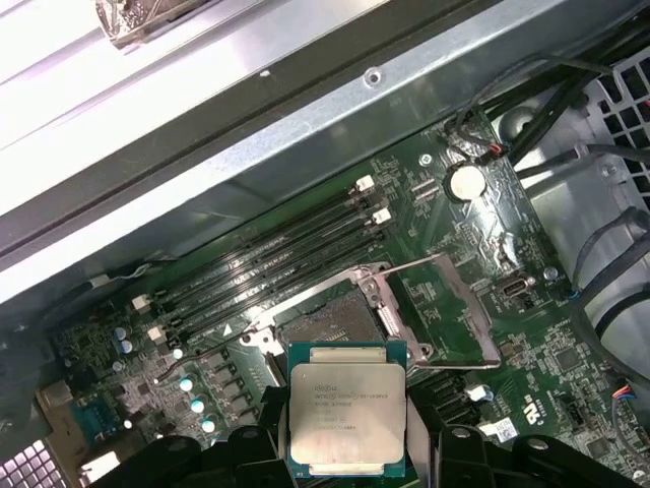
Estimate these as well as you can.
[request] Based on this photo, what's the distance between the open socket at (328, 323) and the cpu at (346, 415)? A rough figure will do. Say it as you would aloud.
[reply] four inches
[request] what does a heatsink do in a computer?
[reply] Draws heat away from components
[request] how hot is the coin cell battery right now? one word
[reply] Unknown
[request] I need to know which of the spot at pixel (100, 383) and the spot at pixel (306, 428) is farther from the camera.
[reply] the spot at pixel (100, 383)
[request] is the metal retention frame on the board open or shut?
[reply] The metal frame is open, swung away from the socket.
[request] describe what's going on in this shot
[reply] A gripper is holding a processor over a green circuit board inside a metal chassis. There are long dark memory slots, a round coin cell battery and some loose cables around the board.
[request] Distance between the spot at pixel (306, 428) and the spot at pixel (368, 282) please
A rough figure will do. Say it as you would aloud.
[reply] four inches
